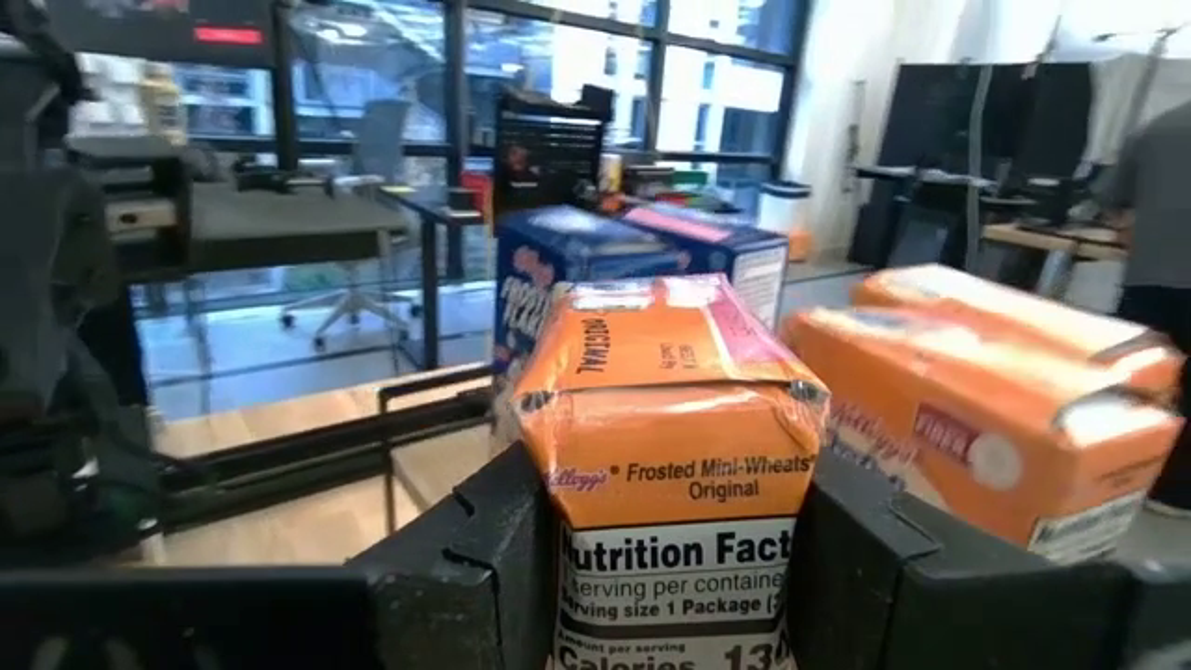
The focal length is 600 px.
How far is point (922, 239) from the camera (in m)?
3.189
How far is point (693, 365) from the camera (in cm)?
8.4
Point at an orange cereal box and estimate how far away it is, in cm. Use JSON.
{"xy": [672, 406], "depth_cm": 7.6}
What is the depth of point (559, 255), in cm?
21.0
